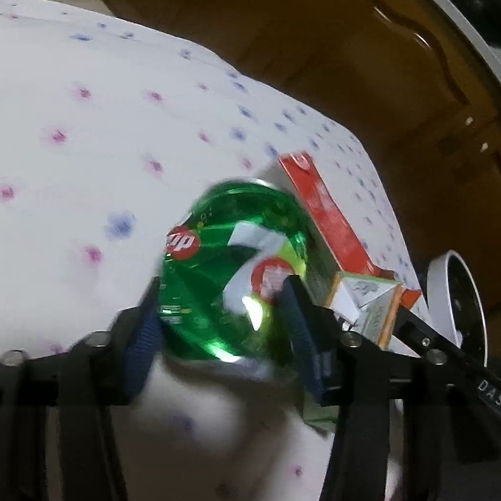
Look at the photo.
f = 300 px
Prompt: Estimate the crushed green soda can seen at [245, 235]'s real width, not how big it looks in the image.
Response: 0.047 m

